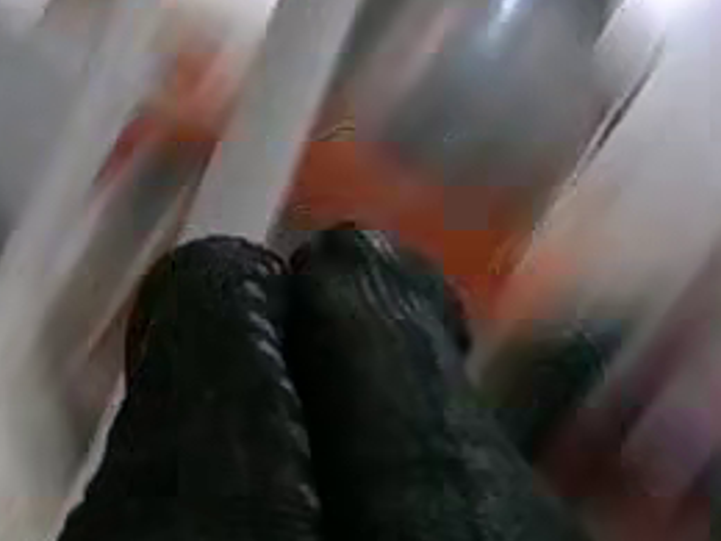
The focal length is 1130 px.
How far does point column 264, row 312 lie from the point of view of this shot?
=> approx. 3.0 inches
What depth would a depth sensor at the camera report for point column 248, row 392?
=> approx. 2.8 inches
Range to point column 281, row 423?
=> approx. 2.8 inches
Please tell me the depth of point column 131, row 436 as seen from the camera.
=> approx. 2.8 inches
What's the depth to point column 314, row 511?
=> approx. 2.8 inches
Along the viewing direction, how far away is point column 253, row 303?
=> approx. 3.0 inches
